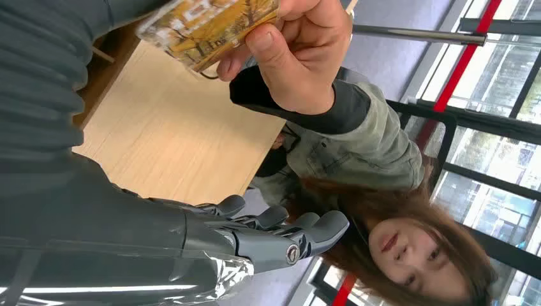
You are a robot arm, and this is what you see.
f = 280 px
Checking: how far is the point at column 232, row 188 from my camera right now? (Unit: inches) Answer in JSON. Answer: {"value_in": 24.4}
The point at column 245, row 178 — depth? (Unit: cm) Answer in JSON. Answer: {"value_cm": 63.7}
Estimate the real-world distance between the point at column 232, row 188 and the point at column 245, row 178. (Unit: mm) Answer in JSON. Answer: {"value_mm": 39}
